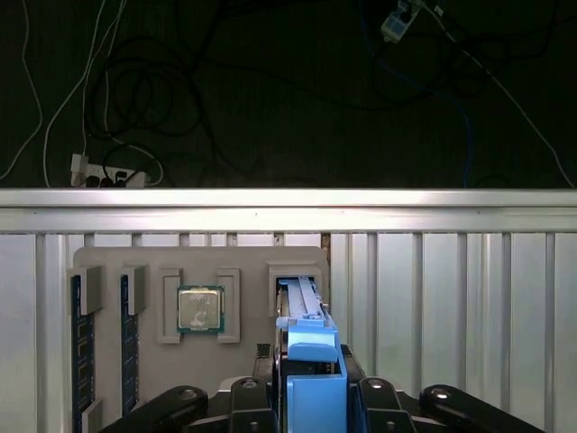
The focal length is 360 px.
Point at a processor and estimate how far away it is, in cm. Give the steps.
Pixel: (199, 308)
Edge pixels: (177, 309), (223, 309)
Apparent size = 223 - 177 = 46 px
Physical size ≈ 3.6 cm
Depth = focal length * physical size / apparent size = 360 * 3.6 / 46 = 28.2 cm
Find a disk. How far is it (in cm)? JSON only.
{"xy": [301, 305], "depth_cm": 18.4}
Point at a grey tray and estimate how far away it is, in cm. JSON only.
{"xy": [243, 262], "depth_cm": 29.6}
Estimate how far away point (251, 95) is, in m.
1.126
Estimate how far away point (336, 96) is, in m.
1.136
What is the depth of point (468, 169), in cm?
116.1
